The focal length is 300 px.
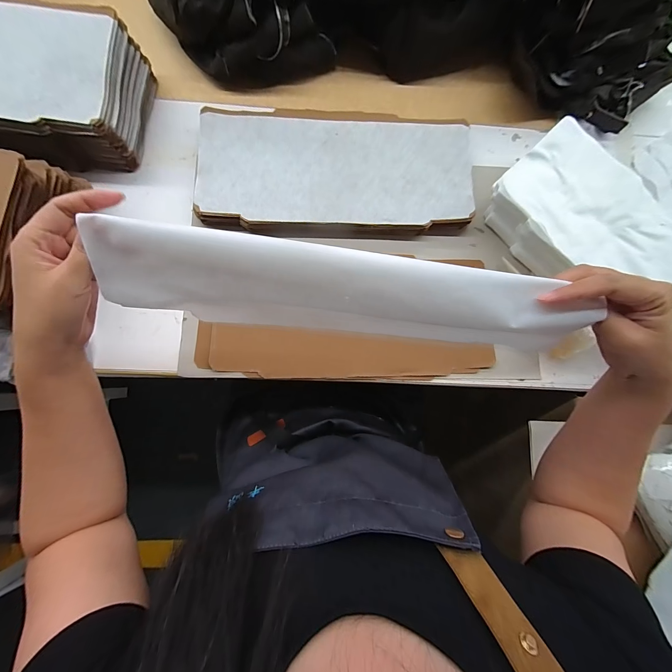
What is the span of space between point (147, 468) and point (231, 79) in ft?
3.770

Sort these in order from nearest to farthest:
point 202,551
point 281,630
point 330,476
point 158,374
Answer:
point 281,630, point 202,551, point 330,476, point 158,374

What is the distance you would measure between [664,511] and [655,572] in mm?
87

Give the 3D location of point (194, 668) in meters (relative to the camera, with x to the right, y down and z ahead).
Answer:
(-0.077, 0.180, 0.161)

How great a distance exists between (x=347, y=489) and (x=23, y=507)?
0.308 metres

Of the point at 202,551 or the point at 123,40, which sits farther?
the point at 123,40

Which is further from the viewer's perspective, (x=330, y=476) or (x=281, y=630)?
(x=330, y=476)

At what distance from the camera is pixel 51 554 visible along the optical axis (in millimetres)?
278

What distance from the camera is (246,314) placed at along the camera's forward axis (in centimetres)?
28.8

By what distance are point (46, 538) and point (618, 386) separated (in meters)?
0.570

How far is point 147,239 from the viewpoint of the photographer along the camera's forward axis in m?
0.241

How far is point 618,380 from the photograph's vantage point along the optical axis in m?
0.287

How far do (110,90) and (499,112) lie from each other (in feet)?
1.996

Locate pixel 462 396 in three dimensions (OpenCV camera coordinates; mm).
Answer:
(315, 150, 739)

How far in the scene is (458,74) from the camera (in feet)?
1.727

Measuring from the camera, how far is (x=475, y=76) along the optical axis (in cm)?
52.3

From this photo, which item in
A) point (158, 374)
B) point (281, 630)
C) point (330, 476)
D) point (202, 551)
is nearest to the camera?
point (281, 630)

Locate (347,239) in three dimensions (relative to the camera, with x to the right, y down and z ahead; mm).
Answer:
(18, -158, 486)

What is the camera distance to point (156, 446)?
3.507ft

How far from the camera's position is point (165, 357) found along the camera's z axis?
434 millimetres

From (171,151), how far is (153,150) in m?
0.032

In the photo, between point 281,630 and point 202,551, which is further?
point 202,551

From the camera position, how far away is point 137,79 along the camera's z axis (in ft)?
1.489
